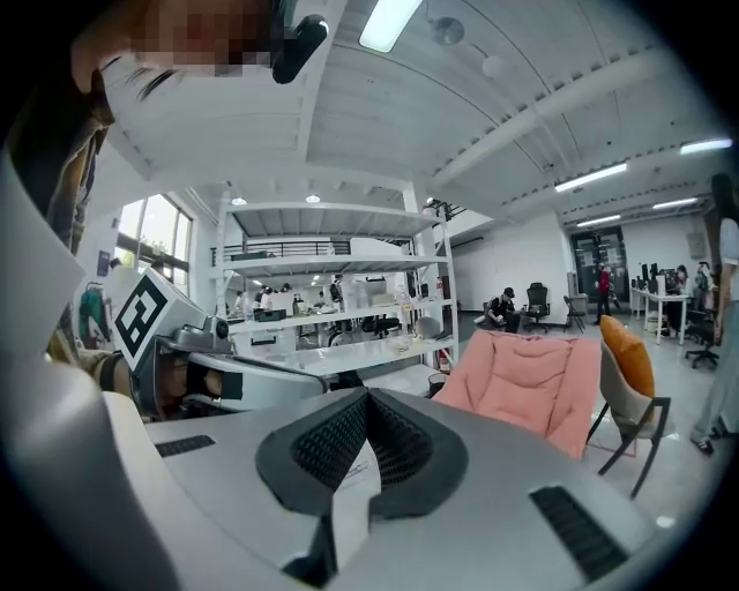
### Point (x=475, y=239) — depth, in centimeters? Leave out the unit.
469.0

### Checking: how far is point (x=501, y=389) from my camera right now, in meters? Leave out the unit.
0.655

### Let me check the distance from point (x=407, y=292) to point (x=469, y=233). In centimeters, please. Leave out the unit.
446.3

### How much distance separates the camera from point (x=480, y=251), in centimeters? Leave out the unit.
464.1

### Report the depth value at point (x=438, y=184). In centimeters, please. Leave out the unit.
225.2

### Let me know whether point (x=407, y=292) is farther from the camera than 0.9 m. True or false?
True.

